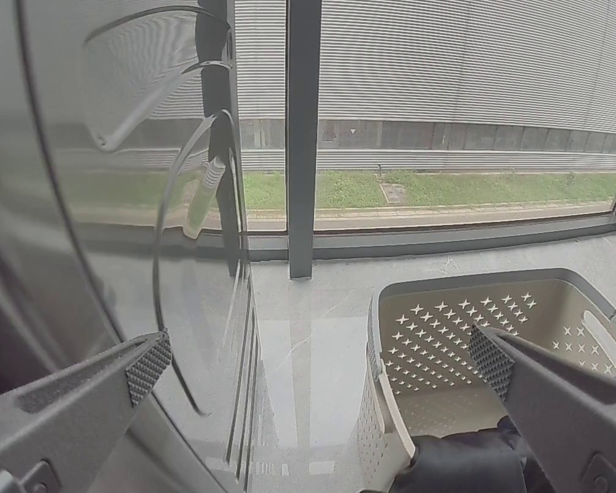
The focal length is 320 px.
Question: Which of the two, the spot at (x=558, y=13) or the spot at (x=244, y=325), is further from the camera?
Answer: The spot at (x=558, y=13) sits farther back.

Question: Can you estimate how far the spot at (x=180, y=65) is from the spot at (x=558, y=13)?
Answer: Around 1.103 meters, point to point.

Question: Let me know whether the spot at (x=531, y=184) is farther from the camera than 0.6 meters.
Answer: Yes.

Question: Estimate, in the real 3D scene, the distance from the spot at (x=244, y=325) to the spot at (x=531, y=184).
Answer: About 1.087 meters.

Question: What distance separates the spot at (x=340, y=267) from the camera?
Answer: It's roughly 0.981 meters from the lens.

